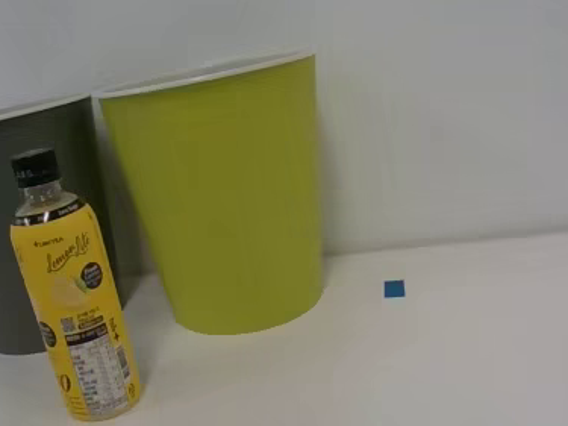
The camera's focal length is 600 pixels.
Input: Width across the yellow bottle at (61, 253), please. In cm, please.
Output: Approximately 6 cm
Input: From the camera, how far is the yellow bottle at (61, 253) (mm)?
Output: Approximately 410 mm
